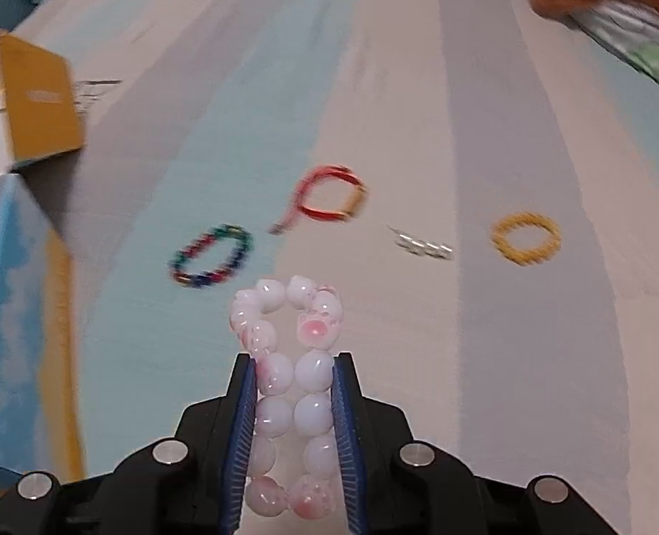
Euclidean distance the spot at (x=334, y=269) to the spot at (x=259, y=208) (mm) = 97
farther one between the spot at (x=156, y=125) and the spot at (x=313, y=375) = spot at (x=156, y=125)
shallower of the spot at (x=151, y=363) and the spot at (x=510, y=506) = spot at (x=510, y=506)
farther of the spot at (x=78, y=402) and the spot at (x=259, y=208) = spot at (x=259, y=208)
